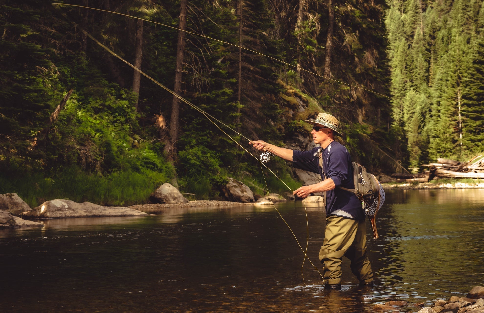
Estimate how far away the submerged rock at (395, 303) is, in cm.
491.4
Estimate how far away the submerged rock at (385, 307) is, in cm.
475.8
